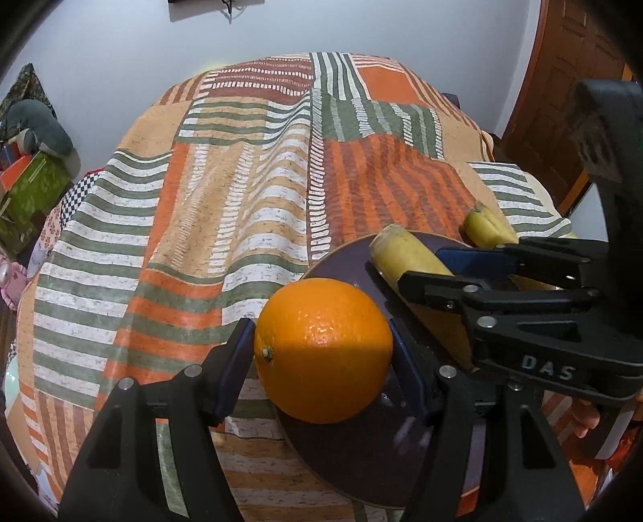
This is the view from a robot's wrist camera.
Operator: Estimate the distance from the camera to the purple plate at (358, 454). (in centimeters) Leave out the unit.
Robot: 10.3
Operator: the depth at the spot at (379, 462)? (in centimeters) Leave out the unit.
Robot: 10.1
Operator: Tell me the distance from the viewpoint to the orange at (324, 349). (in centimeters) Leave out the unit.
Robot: 8.8
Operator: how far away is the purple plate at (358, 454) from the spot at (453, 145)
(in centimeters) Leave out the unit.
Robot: 42.4
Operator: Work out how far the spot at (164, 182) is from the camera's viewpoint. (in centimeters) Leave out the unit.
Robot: 22.7
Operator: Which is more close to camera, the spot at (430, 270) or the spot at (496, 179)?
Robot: spot at (430, 270)
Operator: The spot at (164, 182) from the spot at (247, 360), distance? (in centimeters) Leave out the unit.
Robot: 23.5
